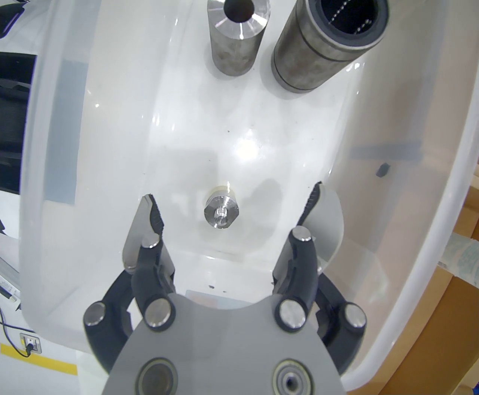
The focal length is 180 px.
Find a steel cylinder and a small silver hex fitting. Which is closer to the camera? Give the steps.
Steel cylinder: pixel (238, 33), depth ≈ 10.3 cm
Small silver hex fitting: pixel (221, 213), depth ≈ 12.5 cm
Comparison: 10.3 < 12.5
Closer to the camera: steel cylinder
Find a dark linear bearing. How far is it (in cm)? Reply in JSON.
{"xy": [326, 40], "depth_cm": 8.7}
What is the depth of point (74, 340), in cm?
8.8
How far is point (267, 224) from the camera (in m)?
0.180
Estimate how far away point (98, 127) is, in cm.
10.3
